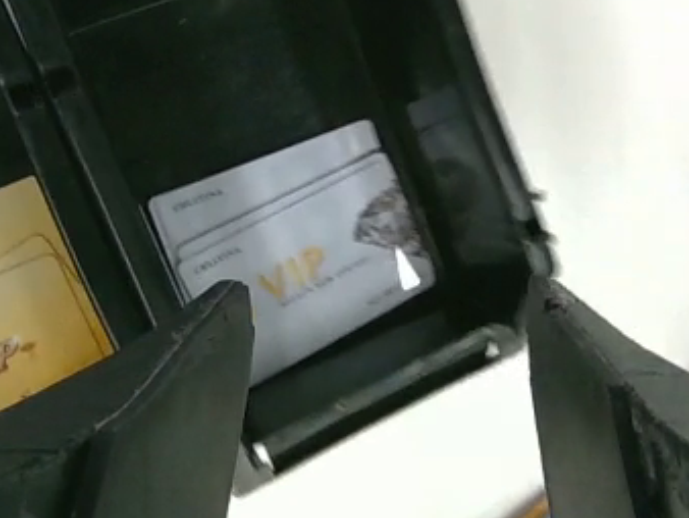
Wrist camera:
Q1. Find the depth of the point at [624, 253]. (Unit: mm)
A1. 347 mm

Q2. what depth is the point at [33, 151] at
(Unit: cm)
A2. 21.0 cm

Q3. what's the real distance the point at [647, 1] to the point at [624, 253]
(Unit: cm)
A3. 11.2 cm

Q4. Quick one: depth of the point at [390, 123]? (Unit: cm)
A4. 30.7 cm

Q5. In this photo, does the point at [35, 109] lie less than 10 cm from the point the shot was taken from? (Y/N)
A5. N

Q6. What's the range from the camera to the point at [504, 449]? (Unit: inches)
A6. 13.4 in

